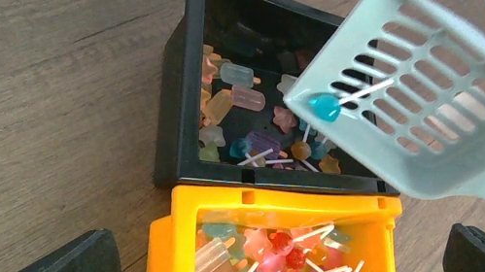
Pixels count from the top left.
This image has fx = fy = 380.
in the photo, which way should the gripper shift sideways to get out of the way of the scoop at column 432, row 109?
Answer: left
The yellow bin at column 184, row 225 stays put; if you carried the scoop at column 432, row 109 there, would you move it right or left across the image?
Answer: left
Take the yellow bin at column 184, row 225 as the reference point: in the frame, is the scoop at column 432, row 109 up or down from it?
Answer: up
